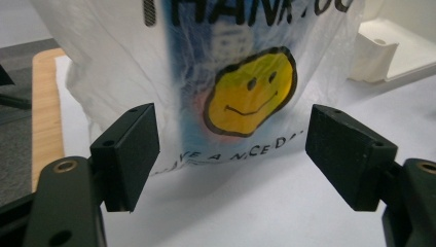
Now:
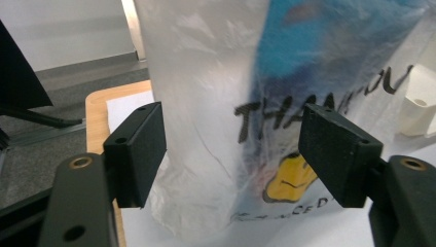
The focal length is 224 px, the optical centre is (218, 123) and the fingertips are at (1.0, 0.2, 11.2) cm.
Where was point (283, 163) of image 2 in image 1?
[221, 79]
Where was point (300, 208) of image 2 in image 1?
[257, 148]
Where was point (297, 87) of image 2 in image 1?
out of view
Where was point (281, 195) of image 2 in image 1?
[229, 125]
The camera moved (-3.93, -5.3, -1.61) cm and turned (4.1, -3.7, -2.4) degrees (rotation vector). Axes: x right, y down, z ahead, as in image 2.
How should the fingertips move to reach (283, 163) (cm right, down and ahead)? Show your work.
In image 1: (221, 79)
Lens distortion: small
Without the rotation = (221, 79) rotated by (-4.1, 3.7, 2.4) degrees = (237, 96)
Parallax in y = 96 - 163 = -67 px
Pixels from centre = 96 - 123 = -27 px
Depth = (focal length * move down - pixels from centre * move ahead) / parallax = (224 * (-5.3) - (-27) * (-1.61)) / (-67) = (-1187.2 - 43.47) / (-67) = -1230.67 / (-67) = 18.4 cm
Right of the camera = (x - centre x) * depth / focal length = (283 - 218) * 18.4 / 224 = 5.3 cm
Down from the camera = (y - centre y) * depth / focal length = (163 - 123) * 18.4 / 224 = 3.3 cm
Offset = (right, down, depth) - fingertips = (5.3, 3.3, 18.4) - (1.0, 0.2, 11.2) = (4.3, 3.1, 7.2) cm
Is that point where the fingertips would close? no
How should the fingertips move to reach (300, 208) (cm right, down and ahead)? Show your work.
In image 1: (257, 148)
Lens distortion: small
Without the rotation = (257, 148) rotated by (-4.1, 3.7, 2.4) degrees = (271, 167)
Parallax in y = 167 - 208 = -41 px
Pixels from centre = 167 - 123 = 44 px
Depth = (focal length * move down - pixels from centre * move ahead) / parallax = (224 * (-5.3) - 44 * (-1.61)) / (-41) = (-1187.2 - (-70.84)) / (-41) = -1116.36 / (-41) = 27.2 cm
Right of the camera: about 10.2 cm
Down from the camera: about 10.4 cm
Offset = (right, down, depth) - fingertips = (10.2, 10.4, 27.2) - (1.0, 0.2, 11.2) = (9.2, 10.2, 16.0) cm
Is that point where the fingertips would close? no
